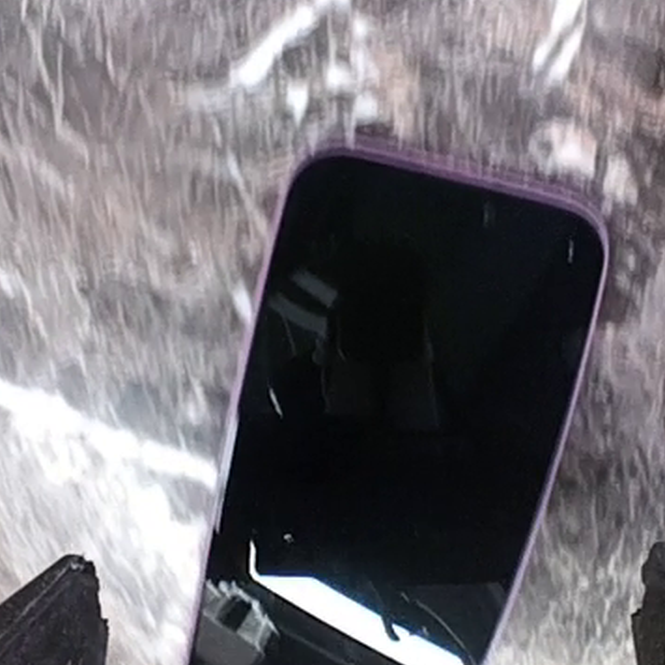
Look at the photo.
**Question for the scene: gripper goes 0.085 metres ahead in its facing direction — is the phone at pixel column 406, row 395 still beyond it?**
No

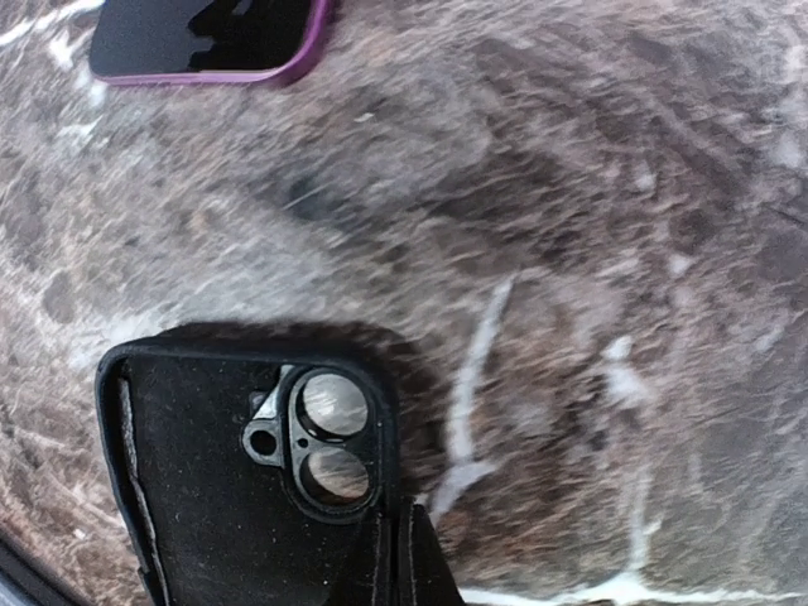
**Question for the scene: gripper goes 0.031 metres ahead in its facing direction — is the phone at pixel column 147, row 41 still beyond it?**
Yes

